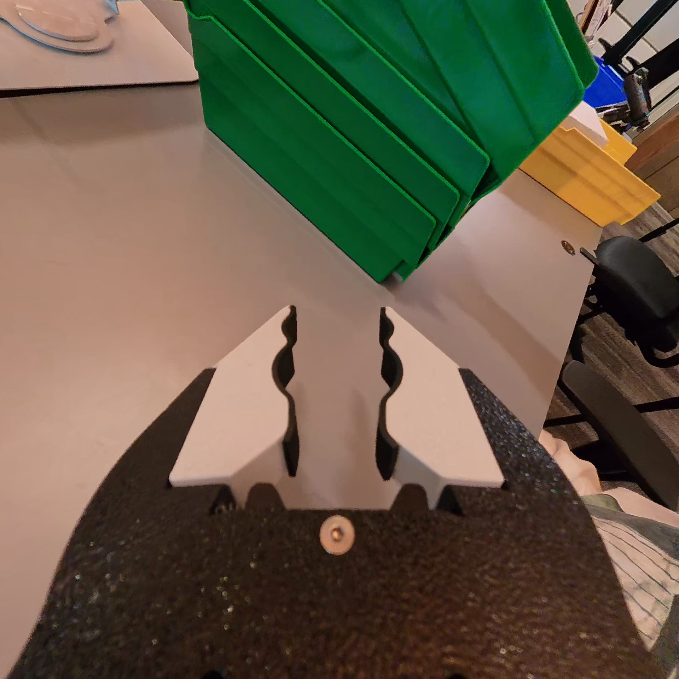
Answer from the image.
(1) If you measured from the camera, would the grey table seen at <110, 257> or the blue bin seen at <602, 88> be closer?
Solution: The grey table.
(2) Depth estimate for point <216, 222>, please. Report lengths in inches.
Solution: About 10.8 inches.
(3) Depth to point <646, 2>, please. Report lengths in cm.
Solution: About 317.1 centimeters.
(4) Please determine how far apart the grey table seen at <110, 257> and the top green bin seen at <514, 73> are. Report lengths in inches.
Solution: About 11.6 inches.
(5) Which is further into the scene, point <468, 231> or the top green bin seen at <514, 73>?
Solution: Point <468, 231>.
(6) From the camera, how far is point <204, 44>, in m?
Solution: About 0.246 meters.
